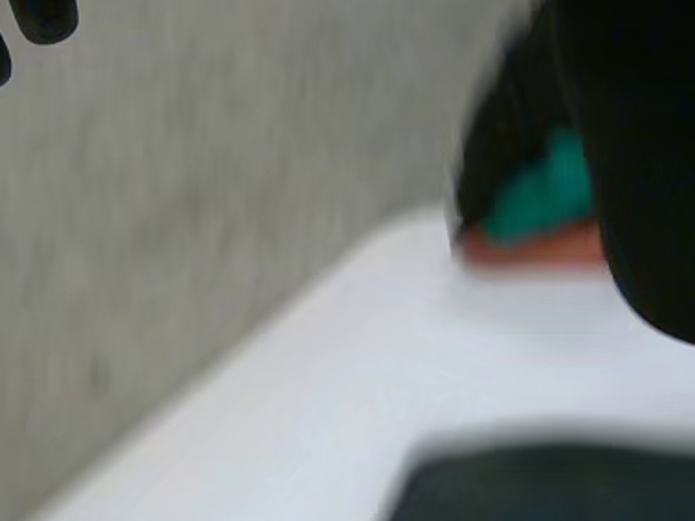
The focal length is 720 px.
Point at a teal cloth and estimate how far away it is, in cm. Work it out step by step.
Location: (547, 199)
Edges: (518, 174), (574, 222)
Size in pixels = √((574 - 518)² + (222 - 174)²) = 74 px
True size ≈ 5.4 cm
Distance from the camera = focal length · true size / size in pixels = 720 · 5.4 / 74 = 52.5 cm
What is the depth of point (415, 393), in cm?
50.7
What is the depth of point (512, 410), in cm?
43.4
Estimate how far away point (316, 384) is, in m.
0.601
